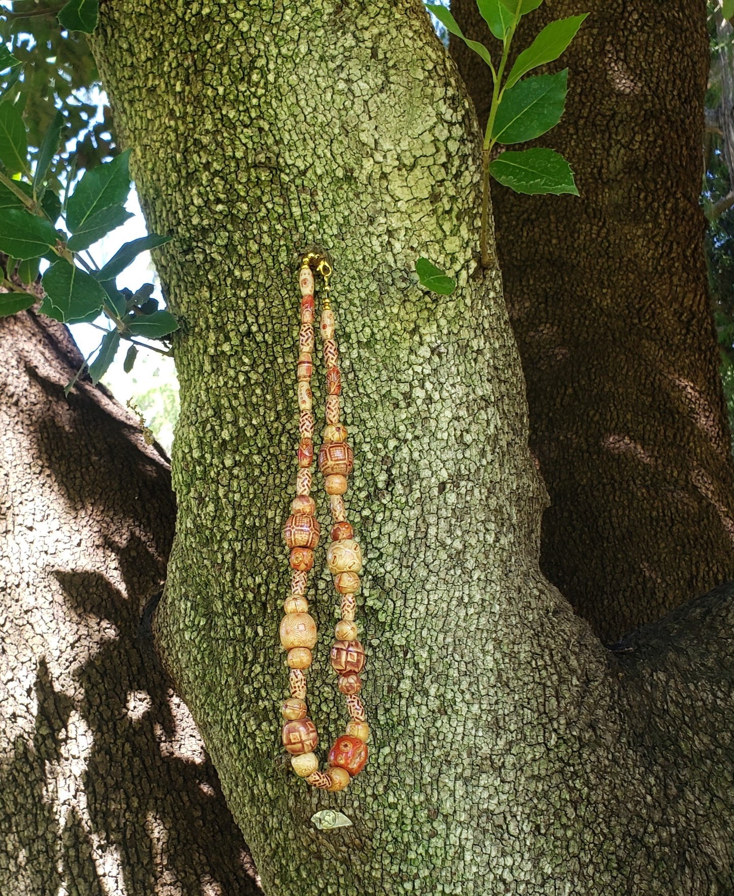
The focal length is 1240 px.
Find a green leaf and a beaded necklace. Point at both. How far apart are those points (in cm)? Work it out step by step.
Green leaf: at (534, 172), depth ≈ 62.7 cm
Beaded necklace: at (338, 562), depth ≈ 62.9 cm
Gap across the image ≈ 22.0 cm
Depth gap = 62.9 - 62.7 = 0.2 cm
Distance = sqrt(gap across the image^2 + depth gap^2) = sqrt(22.0^2 + 0.2^2) = 22.0 cm
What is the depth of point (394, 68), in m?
0.651
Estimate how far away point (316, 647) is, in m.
0.646
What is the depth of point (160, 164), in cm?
67.3
